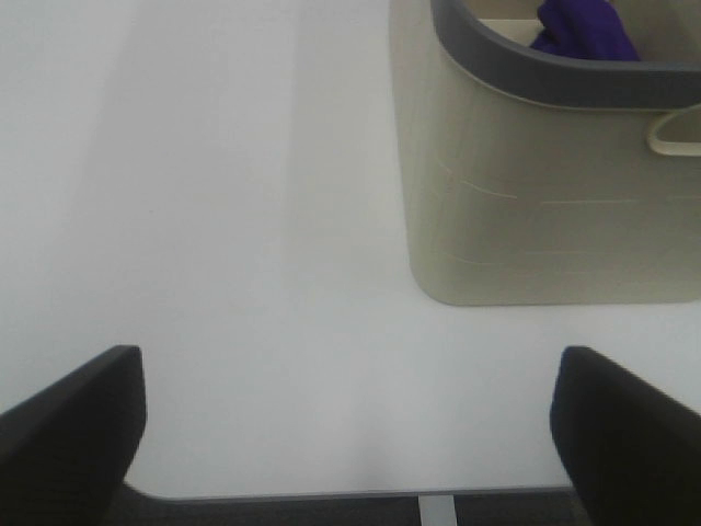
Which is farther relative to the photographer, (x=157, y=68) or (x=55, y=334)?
(x=157, y=68)

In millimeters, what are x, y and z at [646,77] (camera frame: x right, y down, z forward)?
(99, -56, 185)

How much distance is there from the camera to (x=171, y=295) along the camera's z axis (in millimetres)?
362

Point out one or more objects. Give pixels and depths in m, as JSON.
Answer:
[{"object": "beige basket", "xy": [537, 185], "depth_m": 0.241}, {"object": "purple cloth", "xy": [585, 30], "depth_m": 0.419}]

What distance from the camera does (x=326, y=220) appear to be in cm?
39.9

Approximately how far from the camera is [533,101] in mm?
191

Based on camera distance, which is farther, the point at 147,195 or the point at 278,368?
the point at 147,195

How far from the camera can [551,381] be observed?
13.24 inches

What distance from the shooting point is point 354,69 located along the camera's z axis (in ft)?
1.616

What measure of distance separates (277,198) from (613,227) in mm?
231

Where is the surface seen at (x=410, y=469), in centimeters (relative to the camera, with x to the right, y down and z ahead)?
(3.3, 12.5, 30.6)

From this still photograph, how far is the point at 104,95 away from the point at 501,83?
0.383 metres

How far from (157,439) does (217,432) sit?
0.033m

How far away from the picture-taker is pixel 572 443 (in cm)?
11.1

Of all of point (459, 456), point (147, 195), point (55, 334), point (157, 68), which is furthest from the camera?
point (157, 68)

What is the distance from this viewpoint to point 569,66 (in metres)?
0.179

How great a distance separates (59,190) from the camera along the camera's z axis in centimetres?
40.8

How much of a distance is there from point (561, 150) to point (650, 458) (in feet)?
0.511
